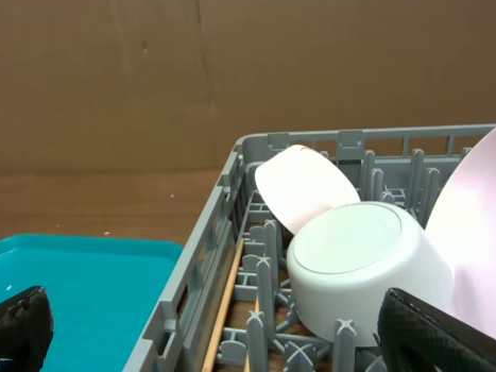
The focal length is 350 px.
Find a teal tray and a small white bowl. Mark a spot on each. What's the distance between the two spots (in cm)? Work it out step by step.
Teal tray: pixel (102, 276), depth: about 39.9 cm
Small white bowl: pixel (361, 251), depth: about 22.4 cm
Difference in the image plane: about 23.5 cm
Depth difference = 39.9 - 22.4 = 17.5 cm
Distance = sqrt(difference in the image plane^2 + depth difference^2) = sqrt(23.5^2 + 17.5^2) = 29.3 cm
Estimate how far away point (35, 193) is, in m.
0.651
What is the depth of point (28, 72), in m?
0.640
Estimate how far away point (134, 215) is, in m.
0.527
